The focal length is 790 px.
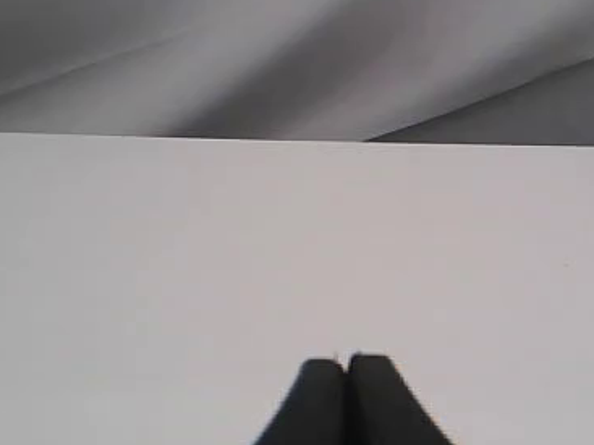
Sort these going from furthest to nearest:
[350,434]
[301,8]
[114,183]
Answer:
[301,8] > [114,183] > [350,434]

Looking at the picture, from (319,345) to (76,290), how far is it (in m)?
0.15

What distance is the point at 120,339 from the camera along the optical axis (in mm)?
427

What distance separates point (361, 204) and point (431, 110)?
11.51 inches

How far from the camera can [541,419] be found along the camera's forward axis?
1.185ft

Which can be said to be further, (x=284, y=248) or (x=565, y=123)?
(x=565, y=123)

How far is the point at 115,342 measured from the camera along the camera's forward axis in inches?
16.70

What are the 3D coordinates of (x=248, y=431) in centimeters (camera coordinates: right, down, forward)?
(-2.2, 9.5, 36.2)

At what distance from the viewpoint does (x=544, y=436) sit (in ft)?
1.16

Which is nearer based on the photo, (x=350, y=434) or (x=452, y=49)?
(x=350, y=434)

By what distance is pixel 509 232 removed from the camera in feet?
1.67

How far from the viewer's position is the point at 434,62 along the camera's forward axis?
2.567ft

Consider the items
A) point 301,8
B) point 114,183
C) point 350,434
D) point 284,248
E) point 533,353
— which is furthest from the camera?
point 301,8

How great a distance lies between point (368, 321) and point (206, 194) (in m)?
0.19

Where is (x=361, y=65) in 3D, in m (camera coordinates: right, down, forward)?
(0.065, -0.156, 0.794)

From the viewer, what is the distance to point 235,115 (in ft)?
2.74

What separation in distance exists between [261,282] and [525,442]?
182 millimetres

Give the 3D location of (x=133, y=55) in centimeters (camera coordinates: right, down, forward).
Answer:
(-16.3, -16.7, 81.4)

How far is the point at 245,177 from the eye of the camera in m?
0.59

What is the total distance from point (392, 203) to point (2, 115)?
495mm

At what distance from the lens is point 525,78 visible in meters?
0.78

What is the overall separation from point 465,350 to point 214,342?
131 mm

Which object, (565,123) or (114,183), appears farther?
(565,123)
